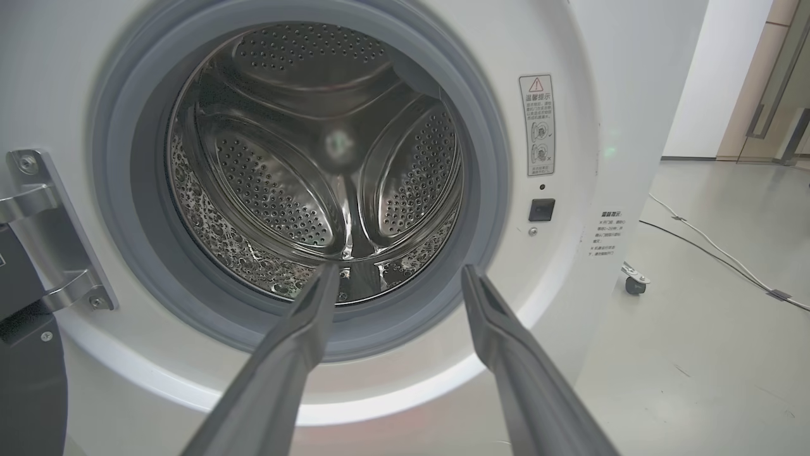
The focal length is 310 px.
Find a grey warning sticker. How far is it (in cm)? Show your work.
Position in the image: (535, 84)
Opposite edges: (534, 74), (544, 174)
Span in pixels = sqrt((544 - 534)**2 + (174 - 74)**2) = 100 px
True span ~ 6.8 cm
Distance from the camera = focal length * true span / span in pixels = 310 * 6.8 / 100 = 21.1 cm
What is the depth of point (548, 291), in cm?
26.7
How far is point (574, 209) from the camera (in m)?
0.239
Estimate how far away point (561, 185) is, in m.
0.232
